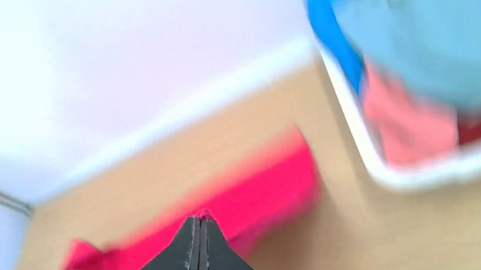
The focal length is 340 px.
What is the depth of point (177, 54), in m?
0.623
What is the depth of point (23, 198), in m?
1.035
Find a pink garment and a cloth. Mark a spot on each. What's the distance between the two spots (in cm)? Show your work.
Pink garment: pixel (416, 128), depth ≈ 30.4 cm
Cloth: pixel (423, 38), depth ≈ 30.5 cm
Difference in the image plane ≈ 8.2 cm
Depth difference = 30.5 − 30.4 = 0.1 cm
Distance = √(difference in the image plane² + depth difference²) = √(8.2² + 0.1²) = 8.2 cm
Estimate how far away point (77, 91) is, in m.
0.691
